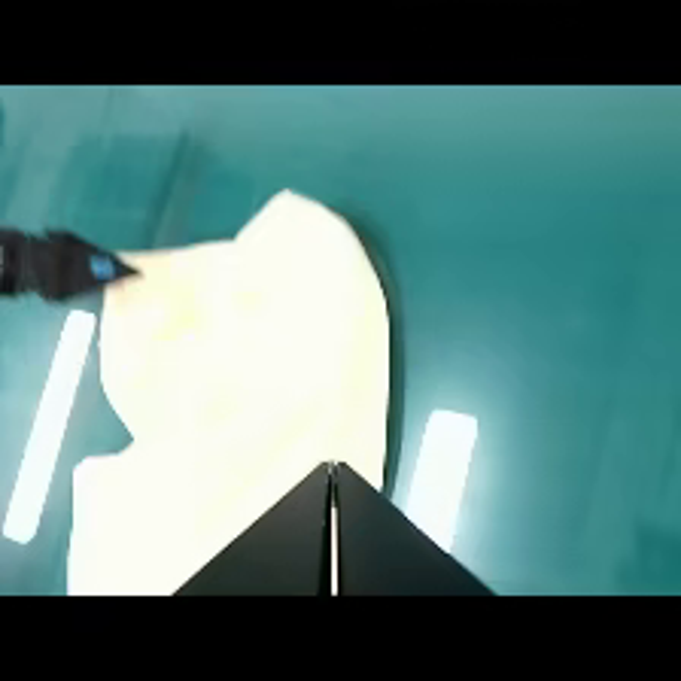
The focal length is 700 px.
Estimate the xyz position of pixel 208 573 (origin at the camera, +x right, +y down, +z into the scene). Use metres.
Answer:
(-0.014, 0.031, 0.111)

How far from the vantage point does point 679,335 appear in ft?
1.375

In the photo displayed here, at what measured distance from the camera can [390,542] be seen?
0.120m

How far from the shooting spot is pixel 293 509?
13.6cm

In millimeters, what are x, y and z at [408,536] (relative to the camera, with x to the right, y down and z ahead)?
(20, 28, 124)

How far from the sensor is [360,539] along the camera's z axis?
123 millimetres

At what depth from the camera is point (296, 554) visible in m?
0.117

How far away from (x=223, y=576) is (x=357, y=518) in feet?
0.108

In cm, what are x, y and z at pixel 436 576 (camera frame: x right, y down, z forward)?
(2.2, 3.1, 10.8)

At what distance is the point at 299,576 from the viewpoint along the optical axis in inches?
4.37

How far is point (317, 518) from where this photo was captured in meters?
0.133

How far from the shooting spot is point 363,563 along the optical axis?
0.114 m

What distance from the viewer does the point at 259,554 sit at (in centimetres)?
11.7
